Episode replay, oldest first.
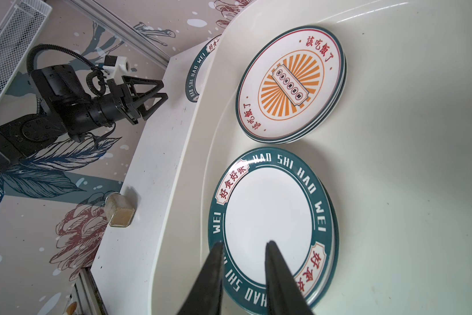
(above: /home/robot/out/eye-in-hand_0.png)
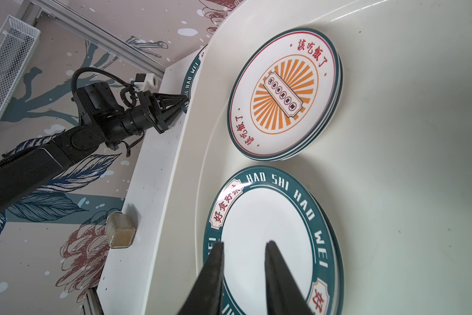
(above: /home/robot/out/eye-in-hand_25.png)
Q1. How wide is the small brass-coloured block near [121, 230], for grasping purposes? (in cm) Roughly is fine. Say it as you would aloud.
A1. Eight centimetres.

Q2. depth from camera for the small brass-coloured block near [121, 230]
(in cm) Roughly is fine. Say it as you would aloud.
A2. Forty-nine centimetres.

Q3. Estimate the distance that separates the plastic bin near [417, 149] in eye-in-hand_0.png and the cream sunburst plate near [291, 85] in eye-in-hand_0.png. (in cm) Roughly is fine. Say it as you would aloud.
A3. Seventeen centimetres.

